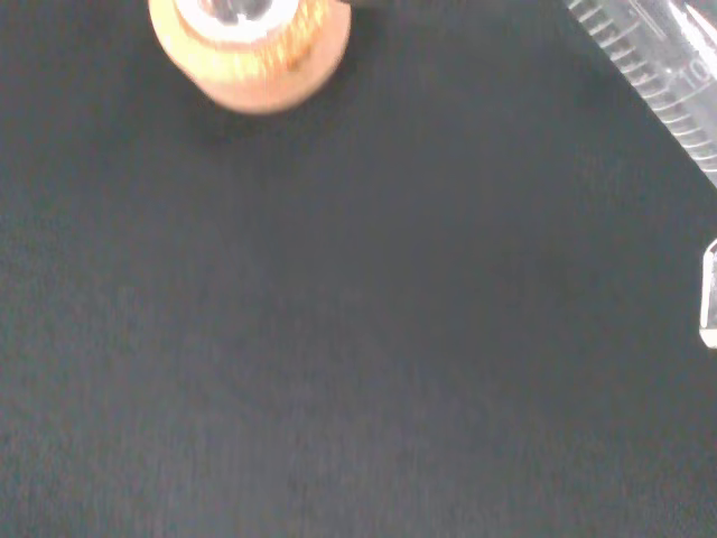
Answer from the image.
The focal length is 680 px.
Q: Please tell me the depth of the spot at (204, 275) as seen from the camera.
A: 29.5 cm
Q: Estimate the camera's range to the spot at (132, 250).
A: 30.3 cm
Q: How much is the distance from the spot at (132, 250) to the spot at (204, 275)?
A: 3.6 cm
Q: Say the depth of the spot at (179, 331).
A: 29.3 cm
Q: What is the Euclidean distance between the spot at (456, 339) and the spot at (179, 331)?
A: 11.7 cm
Q: How far would I have to move to get from the spot at (180, 485) to the spot at (368, 30) in a straight line?
A: 20.7 cm
Q: Find the depth of the spot at (368, 30).
A: 29.7 cm
Q: I need to know if the spot at (213, 465) is closer than 10 cm to the camera. Reply YES or NO.
A: NO
